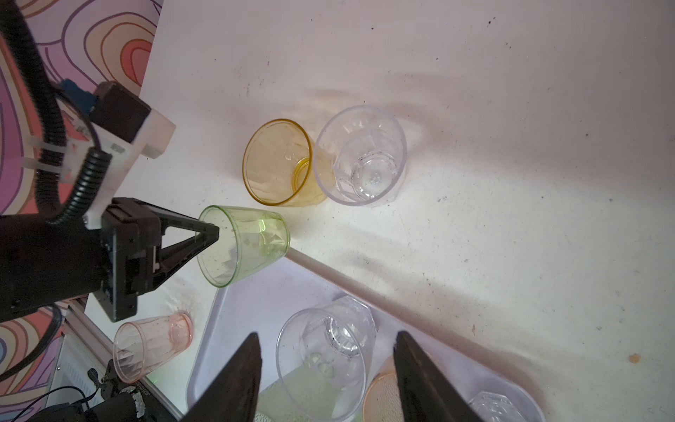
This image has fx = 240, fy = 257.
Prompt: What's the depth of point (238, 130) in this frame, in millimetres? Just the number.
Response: 385

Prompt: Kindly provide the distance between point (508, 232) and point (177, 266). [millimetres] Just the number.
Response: 327

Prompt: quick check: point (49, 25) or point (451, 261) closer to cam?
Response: point (451, 261)

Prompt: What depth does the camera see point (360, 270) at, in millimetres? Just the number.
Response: 285

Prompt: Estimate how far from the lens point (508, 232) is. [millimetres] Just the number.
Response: 233

